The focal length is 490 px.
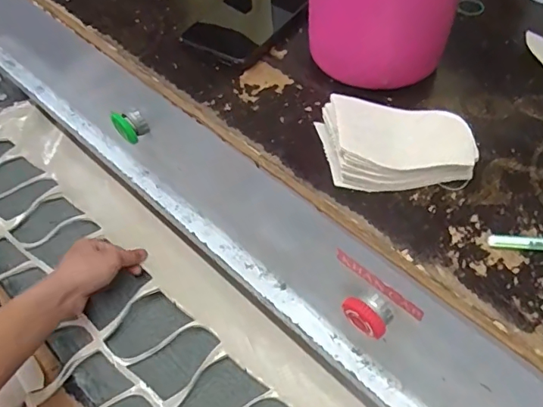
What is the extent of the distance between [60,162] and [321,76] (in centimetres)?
57.7

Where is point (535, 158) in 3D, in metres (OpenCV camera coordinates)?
(0.195, -0.033, 0.355)

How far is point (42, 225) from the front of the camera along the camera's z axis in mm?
750

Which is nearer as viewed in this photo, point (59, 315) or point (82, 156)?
point (59, 315)

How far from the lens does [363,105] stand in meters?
0.36

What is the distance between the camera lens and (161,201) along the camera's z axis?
63.2cm

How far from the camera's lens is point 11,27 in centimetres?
93.9

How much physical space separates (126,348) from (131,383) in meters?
0.05

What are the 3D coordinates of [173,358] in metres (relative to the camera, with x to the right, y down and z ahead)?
(-0.123, 0.194, 0.615)

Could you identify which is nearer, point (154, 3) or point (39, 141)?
point (154, 3)

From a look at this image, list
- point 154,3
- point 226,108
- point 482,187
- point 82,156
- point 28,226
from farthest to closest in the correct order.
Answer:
point 82,156 > point 28,226 > point 154,3 > point 226,108 > point 482,187

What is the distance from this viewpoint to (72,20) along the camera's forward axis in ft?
1.64

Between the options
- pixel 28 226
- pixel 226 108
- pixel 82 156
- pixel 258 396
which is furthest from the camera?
pixel 82 156

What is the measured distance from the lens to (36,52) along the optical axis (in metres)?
0.96

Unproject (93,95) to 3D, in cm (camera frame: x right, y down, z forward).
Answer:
(-36.9, -22.4, 102.1)

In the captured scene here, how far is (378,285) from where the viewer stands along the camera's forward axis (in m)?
0.37

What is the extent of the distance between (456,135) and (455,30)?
0.575 feet

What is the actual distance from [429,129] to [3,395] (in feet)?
1.85

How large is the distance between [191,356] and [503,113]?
0.45 m

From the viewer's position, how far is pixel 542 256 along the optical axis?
0.994 feet

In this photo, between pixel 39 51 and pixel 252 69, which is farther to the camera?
pixel 39 51

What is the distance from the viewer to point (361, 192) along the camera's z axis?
1.120 ft

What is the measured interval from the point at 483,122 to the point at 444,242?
0.414 feet
